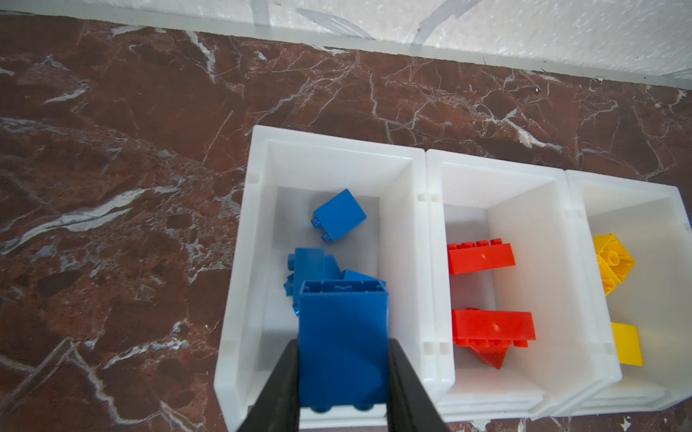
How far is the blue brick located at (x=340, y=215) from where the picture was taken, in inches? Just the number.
8.5
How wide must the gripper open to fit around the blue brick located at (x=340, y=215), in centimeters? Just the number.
3.8
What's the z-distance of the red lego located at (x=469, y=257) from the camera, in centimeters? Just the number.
21.2
